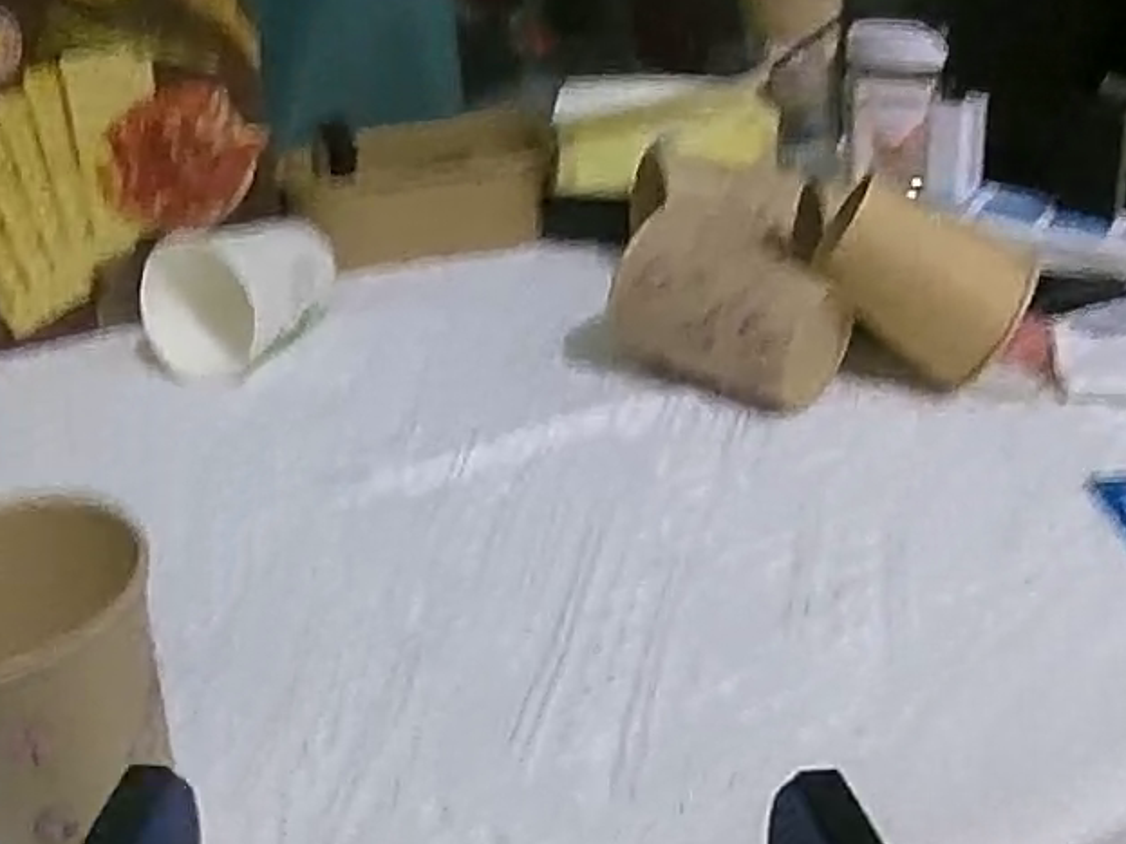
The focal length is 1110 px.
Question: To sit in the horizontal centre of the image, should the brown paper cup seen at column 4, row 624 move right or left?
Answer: Right

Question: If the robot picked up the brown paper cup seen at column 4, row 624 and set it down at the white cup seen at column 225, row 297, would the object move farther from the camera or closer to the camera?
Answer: Farther

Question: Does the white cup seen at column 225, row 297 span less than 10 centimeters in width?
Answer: Yep

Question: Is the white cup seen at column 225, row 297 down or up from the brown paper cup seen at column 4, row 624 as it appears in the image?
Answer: Up

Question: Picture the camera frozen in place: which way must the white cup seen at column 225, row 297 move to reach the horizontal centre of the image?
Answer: Right

